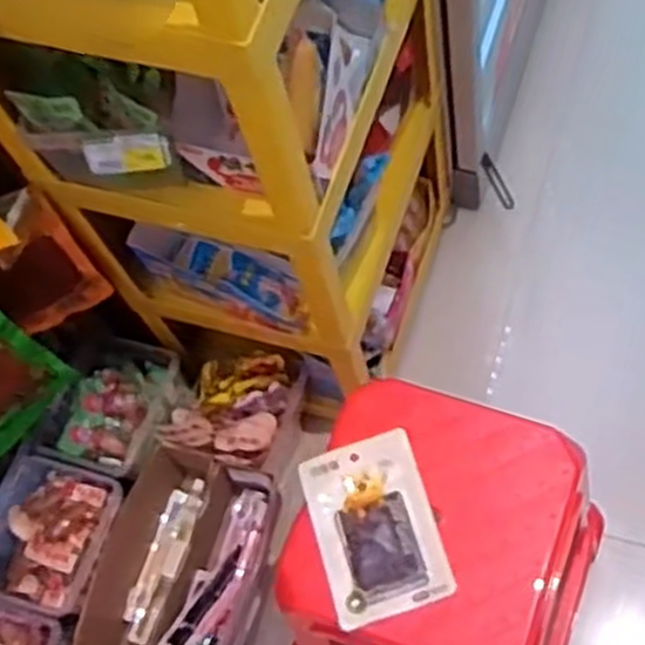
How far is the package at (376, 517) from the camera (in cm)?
99.6
